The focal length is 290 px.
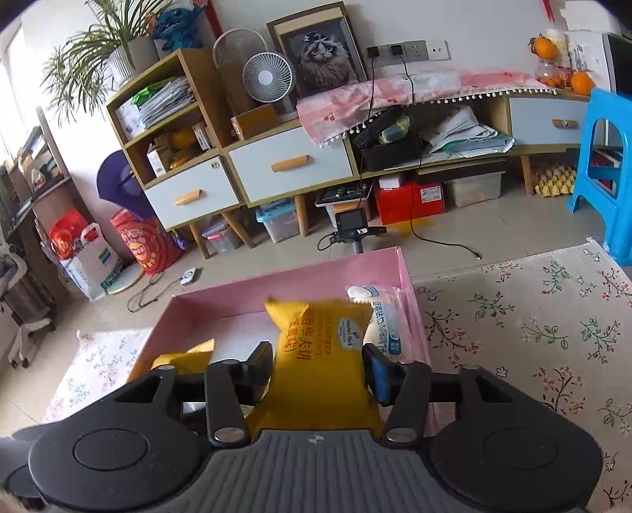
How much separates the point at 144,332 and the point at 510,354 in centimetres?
41.9

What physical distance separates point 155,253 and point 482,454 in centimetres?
141.6

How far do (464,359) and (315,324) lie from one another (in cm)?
13.7

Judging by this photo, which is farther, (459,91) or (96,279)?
(96,279)

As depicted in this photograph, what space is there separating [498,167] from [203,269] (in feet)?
3.822

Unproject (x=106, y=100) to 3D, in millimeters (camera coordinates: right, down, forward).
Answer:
(-928, -787, 854)

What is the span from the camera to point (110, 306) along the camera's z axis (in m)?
1.211

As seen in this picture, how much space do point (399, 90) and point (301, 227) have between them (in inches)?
23.01

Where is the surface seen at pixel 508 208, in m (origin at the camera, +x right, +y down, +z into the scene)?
(0.657, -0.244, 0.833)

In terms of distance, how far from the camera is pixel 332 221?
105.4 centimetres

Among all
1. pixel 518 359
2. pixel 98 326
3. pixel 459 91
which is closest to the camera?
pixel 518 359

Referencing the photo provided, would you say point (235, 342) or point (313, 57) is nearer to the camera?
point (235, 342)

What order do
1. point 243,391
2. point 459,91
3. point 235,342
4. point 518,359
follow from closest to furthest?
point 243,391 < point 518,359 < point 235,342 < point 459,91

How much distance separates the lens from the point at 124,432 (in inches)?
1.88

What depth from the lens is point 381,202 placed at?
0.922 meters

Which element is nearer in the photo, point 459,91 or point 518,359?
point 518,359

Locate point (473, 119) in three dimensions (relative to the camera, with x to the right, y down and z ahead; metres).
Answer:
(0.501, -0.513, 0.746)

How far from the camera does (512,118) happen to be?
66.3cm

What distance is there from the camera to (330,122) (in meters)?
0.766

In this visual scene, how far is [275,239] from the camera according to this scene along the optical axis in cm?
109.9

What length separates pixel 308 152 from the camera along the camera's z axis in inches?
33.07

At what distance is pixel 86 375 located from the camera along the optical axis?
317mm

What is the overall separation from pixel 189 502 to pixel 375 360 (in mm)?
83
